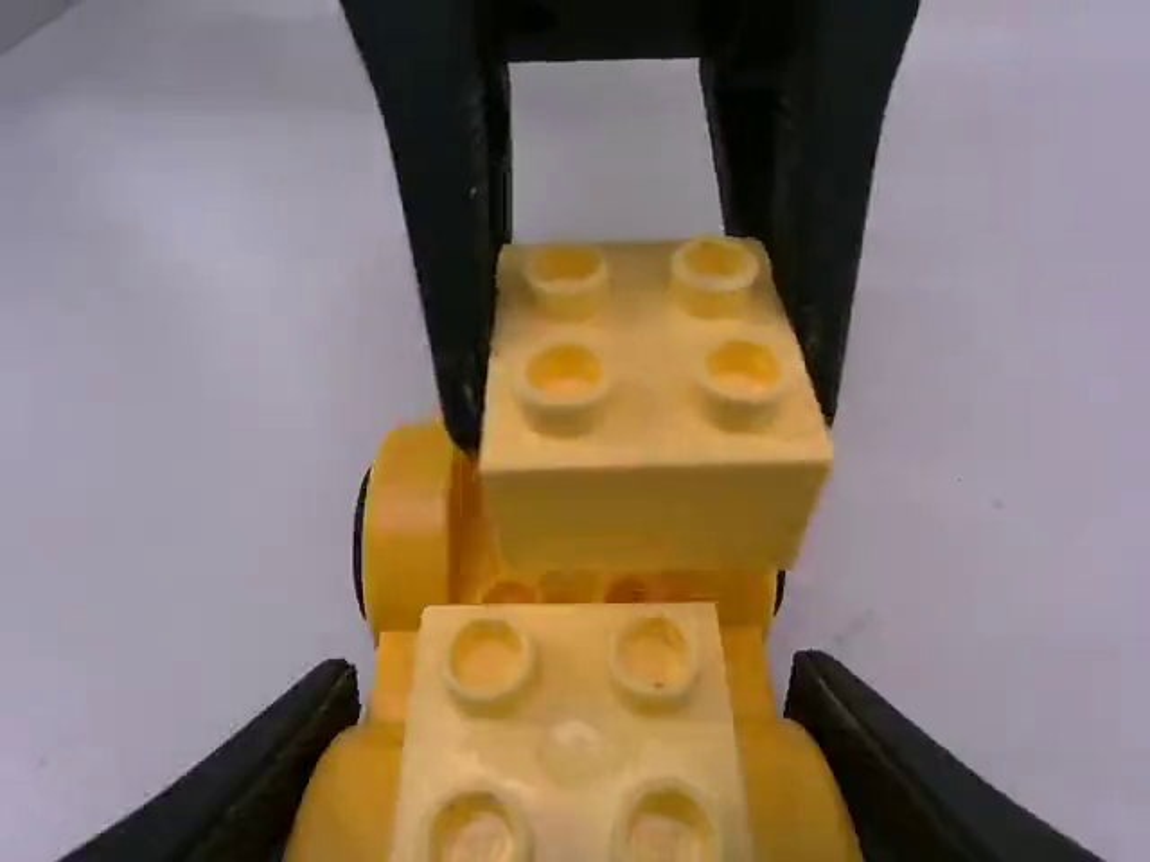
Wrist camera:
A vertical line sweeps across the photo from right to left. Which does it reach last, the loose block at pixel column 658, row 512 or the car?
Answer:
The car.
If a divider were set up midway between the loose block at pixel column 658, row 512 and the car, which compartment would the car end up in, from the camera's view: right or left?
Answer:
Left.
